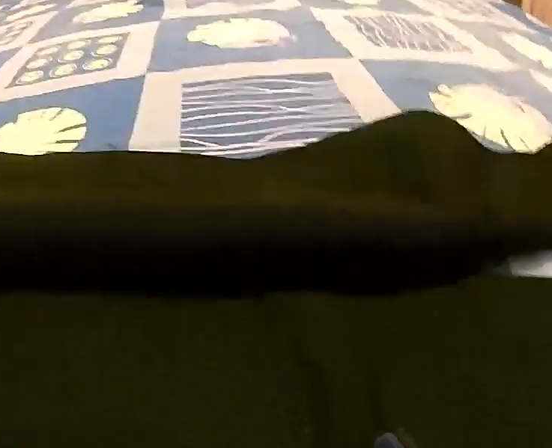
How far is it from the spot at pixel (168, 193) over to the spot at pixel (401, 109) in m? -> 0.246 m
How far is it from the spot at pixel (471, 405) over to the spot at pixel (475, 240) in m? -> 0.090 m
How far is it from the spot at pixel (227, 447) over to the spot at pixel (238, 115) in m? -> 0.278 m
